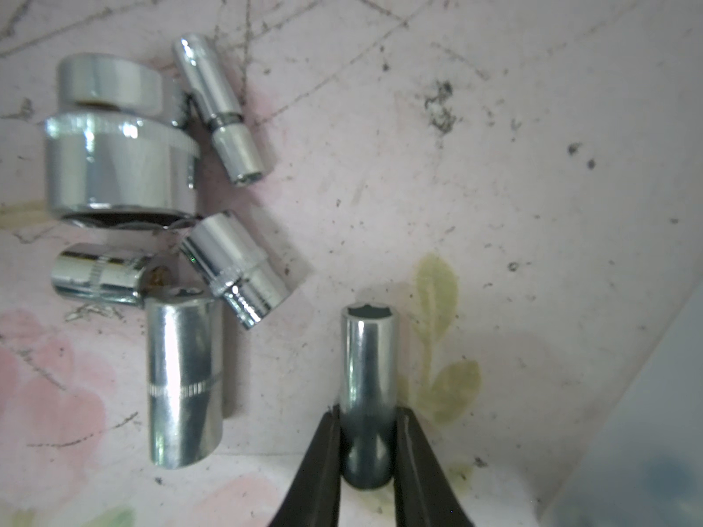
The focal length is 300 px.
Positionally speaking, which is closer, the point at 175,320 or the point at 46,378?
the point at 175,320

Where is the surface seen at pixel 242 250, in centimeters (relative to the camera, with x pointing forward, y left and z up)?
(8.1, 2.9, 0.3)

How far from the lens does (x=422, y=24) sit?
0.262 ft

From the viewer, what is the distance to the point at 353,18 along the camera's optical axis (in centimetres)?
8.2

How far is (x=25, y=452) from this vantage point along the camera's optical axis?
116 millimetres

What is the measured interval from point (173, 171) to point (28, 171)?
0.069 m

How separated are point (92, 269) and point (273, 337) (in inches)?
2.08

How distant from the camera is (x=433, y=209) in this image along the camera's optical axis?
0.087 metres

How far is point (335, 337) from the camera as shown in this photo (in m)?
0.096

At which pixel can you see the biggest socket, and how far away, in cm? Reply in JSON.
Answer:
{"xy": [115, 164], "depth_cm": 6.7}

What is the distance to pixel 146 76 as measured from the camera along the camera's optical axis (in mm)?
70

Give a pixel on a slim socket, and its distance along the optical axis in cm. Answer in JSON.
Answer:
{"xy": [367, 365], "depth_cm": 8.1}

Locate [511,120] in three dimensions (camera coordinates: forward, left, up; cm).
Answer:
(8.1, -4.5, 3.8)

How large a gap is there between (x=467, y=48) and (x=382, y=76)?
2.4cm

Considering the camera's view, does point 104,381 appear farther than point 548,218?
Yes

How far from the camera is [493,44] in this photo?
0.078m

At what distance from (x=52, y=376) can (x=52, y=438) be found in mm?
23

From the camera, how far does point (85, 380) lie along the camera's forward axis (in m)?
0.109
